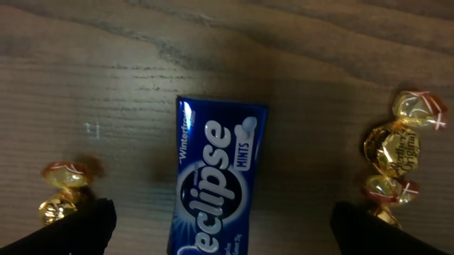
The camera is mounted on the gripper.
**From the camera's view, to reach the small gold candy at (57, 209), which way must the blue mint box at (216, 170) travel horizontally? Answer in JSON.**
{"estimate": "left"}

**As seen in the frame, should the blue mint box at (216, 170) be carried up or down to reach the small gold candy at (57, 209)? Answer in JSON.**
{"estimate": "down"}

